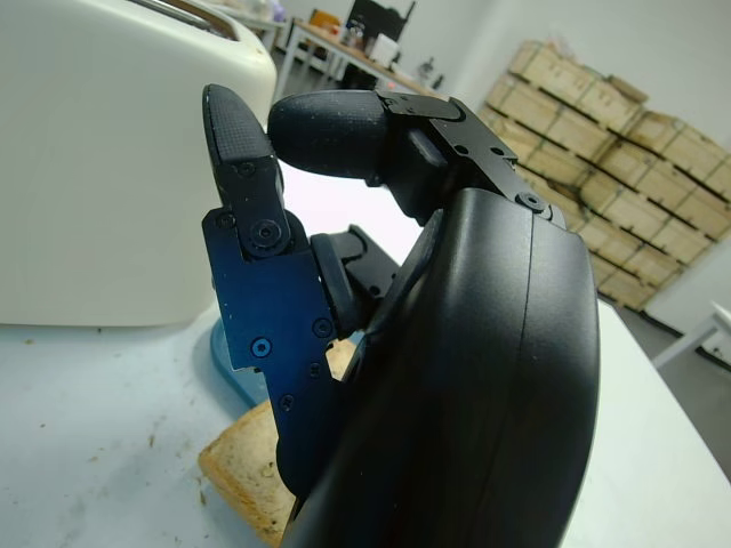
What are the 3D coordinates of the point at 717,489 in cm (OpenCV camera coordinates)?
(37.6, 22.8, 33.7)

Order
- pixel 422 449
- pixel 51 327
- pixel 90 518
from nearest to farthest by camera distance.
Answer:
pixel 422 449 → pixel 90 518 → pixel 51 327

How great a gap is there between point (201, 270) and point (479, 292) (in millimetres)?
187

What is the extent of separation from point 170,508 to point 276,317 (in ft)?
0.483

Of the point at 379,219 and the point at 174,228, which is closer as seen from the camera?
the point at 174,228

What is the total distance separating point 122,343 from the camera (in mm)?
203

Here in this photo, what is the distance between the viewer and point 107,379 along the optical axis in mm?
186

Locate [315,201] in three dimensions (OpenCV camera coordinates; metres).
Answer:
(-0.052, -0.088, 0.445)

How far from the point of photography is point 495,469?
51 millimetres

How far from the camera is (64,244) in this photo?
16.1 cm

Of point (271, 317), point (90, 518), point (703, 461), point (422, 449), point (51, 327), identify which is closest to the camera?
point (422, 449)

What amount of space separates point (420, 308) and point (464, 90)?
3.577 meters

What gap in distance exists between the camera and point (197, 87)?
0.144m

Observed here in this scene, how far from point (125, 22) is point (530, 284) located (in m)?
0.157

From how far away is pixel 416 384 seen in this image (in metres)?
0.056

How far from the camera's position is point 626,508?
271 millimetres

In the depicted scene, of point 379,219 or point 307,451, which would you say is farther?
point 379,219

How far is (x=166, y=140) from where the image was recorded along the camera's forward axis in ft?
0.497

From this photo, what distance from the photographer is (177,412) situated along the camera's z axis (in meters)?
0.189

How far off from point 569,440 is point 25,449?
211mm

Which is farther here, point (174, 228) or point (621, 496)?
point (621, 496)

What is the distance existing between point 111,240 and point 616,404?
48.6 centimetres

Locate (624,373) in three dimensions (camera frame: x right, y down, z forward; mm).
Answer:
(341, 132, 435)
